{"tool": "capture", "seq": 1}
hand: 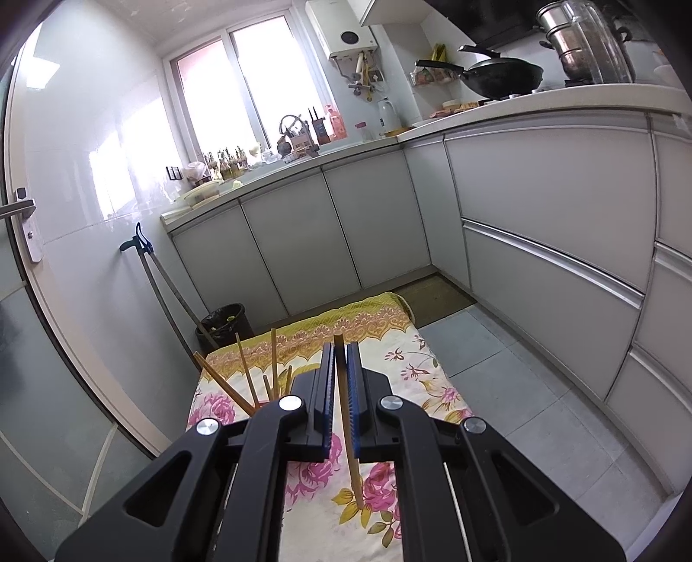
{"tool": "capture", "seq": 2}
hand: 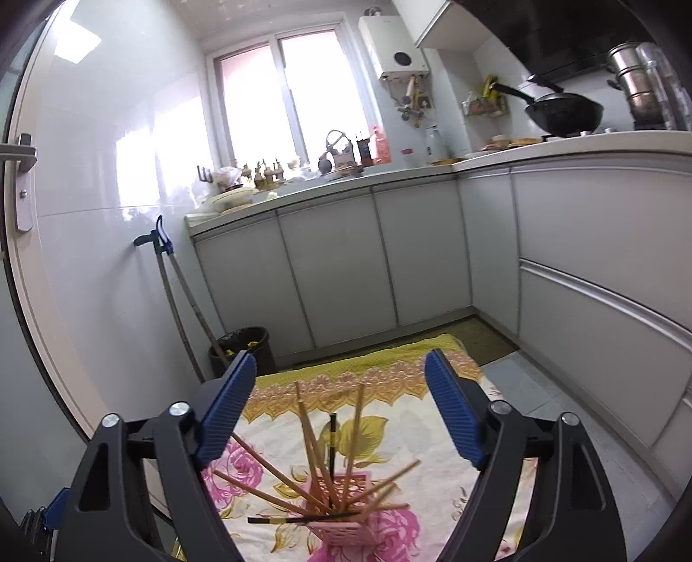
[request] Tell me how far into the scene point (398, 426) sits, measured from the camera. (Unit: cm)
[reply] 42.4 cm
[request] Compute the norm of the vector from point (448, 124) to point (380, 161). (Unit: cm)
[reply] 51.4 cm
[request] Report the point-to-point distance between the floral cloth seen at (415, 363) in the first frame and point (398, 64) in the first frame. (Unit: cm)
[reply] 163.8 cm
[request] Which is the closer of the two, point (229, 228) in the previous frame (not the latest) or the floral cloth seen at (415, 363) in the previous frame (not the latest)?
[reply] the floral cloth seen at (415, 363) in the previous frame (not the latest)
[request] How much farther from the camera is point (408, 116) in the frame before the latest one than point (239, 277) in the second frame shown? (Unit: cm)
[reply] 29.5 cm
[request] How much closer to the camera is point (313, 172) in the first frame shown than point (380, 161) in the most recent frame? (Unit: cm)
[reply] 42.4 cm
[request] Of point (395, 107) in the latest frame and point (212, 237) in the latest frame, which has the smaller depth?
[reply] point (212, 237) in the latest frame
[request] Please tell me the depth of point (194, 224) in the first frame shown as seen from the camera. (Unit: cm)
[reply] 111.5 cm
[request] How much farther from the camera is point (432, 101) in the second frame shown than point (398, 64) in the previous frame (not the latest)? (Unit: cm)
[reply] 22.6 cm
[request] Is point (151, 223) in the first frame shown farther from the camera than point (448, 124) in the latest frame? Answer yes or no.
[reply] no
